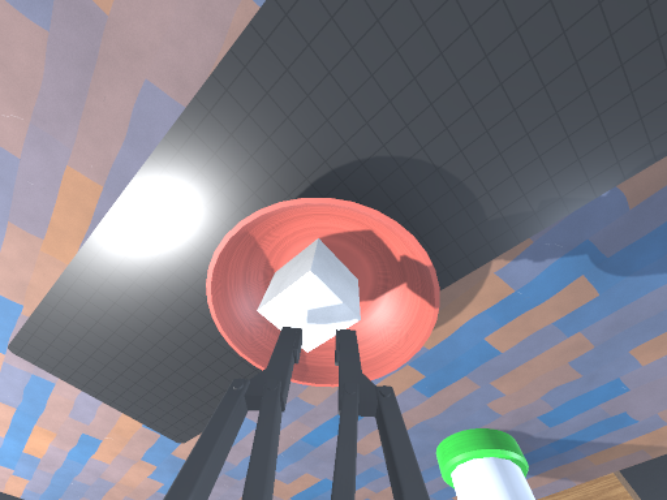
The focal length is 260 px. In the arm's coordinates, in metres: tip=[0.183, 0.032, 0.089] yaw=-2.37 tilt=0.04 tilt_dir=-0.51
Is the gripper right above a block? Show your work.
Block: pixel (313, 296)
Spot straight below the gripper: (320, 321)
Offset right in the image ≈ -0.004 m
Offset up in the image ≈ 0.019 m
Image right, in the arm's axes = (cos(yaw), sin(yaw)) = (cos(-2.37), sin(-2.37)) = (-0.717, -0.697)
Image up, in the arm's axes = (-sin(yaw), cos(yaw)) = (0.697, -0.717)
Move = offset right × image right + offset up × image up = -0.004 × (-0.717, -0.697) + 0.019 × (0.697, -0.717) = (0.016, -0.011) m
Goal = tip + move = (0.183, 0.032) + (0.016, -0.011) = (0.199, 0.021) m
Length of the move = √(0.016² + (-0.011)²) = 0.019 m
Lined up (within 0.02 m)? 0.019 < 0.02, so yes
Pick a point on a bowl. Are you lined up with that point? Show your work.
Bowl: pixel (361, 250)
Spot straight below the gripper: (320, 321)
Offset right in the image ≈ 0.025 m
Offset up in the image ≈ 0.027 m
Image right, in the arm's axes = (cos(yaw), sin(yaw)) = (cos(-2.37), sin(-2.37)) = (-0.717, -0.697)
Image up, in the arm's axes = (-sin(yaw), cos(yaw)) = (0.697, -0.717)
Move = offset right × image right + offset up × image up = 0.025 × (-0.717, -0.697) + 0.027 × (0.697, -0.717) = (0.001, -0.037) m
Goal = tip + move = (0.183, 0.032) + (0.001, -0.037) = (0.184, -0.005) m
Length of the move = √(0.001² + (-0.037)²) = 0.037 m
Lined up (within 0.02 m)? 0.037 ≥ 0.02, so no
